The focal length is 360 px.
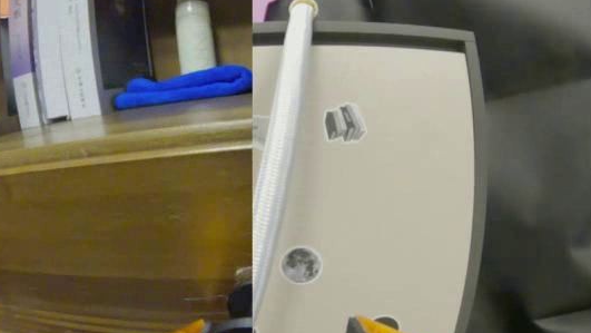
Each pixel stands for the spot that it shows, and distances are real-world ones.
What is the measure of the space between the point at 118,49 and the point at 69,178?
0.919 ft

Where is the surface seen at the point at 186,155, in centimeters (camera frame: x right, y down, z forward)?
(-3.8, -0.5, 12.1)

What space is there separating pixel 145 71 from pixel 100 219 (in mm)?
344

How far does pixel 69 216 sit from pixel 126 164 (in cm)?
4.0

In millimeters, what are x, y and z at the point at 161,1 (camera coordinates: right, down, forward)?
(-171, -255, 406)

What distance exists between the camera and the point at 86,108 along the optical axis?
0.291 meters

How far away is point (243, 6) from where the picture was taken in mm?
417

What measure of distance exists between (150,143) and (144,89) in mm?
224

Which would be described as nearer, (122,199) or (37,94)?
(122,199)

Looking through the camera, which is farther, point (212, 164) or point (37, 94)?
point (37, 94)

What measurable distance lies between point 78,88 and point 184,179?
0.815 ft

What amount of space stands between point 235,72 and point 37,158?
0.219 m

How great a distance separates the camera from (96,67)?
28.7 cm

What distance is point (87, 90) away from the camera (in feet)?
0.942

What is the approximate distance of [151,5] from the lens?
0.406m

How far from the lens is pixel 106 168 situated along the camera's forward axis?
0.395 feet

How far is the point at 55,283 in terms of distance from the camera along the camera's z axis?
0.133 meters

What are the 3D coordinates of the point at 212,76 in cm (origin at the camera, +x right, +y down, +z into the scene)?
(-7.5, -9.5, 31.3)

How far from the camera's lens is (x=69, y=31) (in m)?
0.268

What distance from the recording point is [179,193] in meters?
0.124
